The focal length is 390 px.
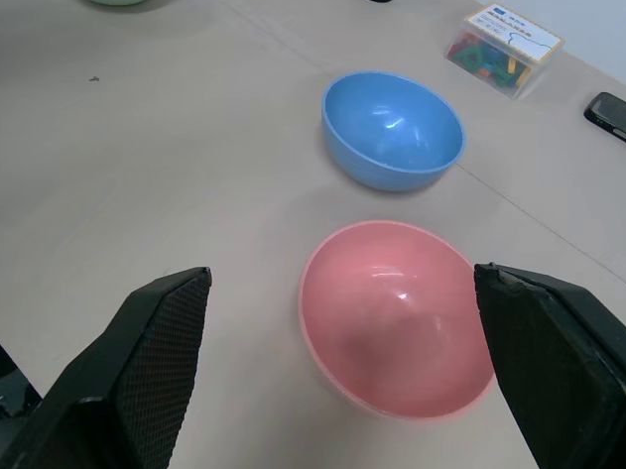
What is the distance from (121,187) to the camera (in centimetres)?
31.1

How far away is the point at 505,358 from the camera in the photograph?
8.5 cm

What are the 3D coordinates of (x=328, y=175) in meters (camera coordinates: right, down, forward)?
(0.015, -0.056, 0.365)

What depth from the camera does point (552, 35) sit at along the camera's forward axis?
0.500 meters

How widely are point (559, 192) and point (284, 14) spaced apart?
1.318ft

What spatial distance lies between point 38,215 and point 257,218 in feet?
0.532

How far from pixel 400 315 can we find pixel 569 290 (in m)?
0.214

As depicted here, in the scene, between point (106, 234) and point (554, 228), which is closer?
point (106, 234)

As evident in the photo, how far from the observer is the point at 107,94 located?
0.362 metres

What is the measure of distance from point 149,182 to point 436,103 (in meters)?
0.274

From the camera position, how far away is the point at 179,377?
0.078 m

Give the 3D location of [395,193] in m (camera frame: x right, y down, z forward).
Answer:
(0.077, -0.038, 0.367)

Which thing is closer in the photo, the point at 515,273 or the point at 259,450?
the point at 515,273

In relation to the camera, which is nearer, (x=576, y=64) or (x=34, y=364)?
(x=34, y=364)

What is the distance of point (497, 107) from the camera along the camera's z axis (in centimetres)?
49.7

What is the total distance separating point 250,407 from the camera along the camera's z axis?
238mm

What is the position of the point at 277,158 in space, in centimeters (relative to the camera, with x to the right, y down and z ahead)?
(-3.3, -7.1, 36.2)

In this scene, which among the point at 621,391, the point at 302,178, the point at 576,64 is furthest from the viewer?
the point at 576,64

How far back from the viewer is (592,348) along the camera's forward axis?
6.2cm

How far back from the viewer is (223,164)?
34.5 cm

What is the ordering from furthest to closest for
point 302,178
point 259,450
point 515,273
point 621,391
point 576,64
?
point 576,64
point 302,178
point 259,450
point 515,273
point 621,391

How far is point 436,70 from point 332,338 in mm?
409
